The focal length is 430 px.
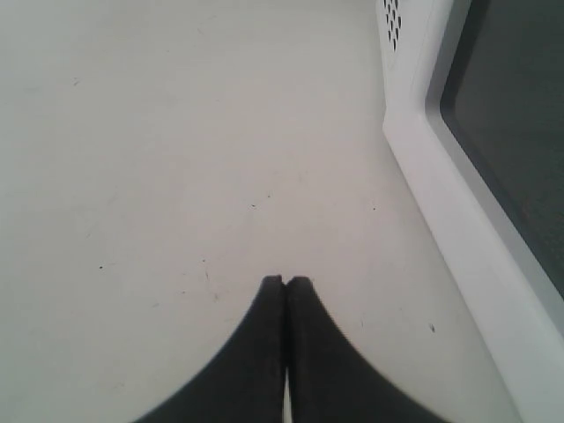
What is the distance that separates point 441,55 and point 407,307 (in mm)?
167

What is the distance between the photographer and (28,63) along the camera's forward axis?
19.63 inches

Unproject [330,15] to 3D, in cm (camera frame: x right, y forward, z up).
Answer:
(6.9, 59.7, 24.1)

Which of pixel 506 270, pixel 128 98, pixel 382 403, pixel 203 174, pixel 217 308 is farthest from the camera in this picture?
pixel 128 98

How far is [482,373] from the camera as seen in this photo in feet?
0.78

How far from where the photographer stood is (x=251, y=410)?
0.201 ft

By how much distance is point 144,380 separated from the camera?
235 millimetres

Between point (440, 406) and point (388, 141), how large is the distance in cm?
22.2

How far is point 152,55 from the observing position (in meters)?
0.51

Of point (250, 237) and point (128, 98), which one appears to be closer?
point (250, 237)

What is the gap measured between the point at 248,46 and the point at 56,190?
288 mm

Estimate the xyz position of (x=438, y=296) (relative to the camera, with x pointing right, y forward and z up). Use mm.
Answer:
(99, 272, -65)

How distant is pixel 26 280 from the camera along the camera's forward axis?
28.2 centimetres

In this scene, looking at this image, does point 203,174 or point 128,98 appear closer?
point 203,174

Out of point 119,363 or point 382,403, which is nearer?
point 382,403

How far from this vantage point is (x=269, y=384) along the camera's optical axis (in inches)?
2.70

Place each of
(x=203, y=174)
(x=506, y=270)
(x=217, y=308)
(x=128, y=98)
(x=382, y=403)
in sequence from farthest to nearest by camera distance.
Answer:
(x=128, y=98) → (x=203, y=174) → (x=217, y=308) → (x=506, y=270) → (x=382, y=403)

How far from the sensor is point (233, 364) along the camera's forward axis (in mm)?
75

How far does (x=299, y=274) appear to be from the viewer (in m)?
0.28

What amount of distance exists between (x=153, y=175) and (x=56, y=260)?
0.10 metres

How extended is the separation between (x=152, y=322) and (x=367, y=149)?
225 mm

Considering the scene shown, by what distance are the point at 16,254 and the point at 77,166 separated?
0.09 metres

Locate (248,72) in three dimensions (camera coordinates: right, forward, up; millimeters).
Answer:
(-35, 479, 131)
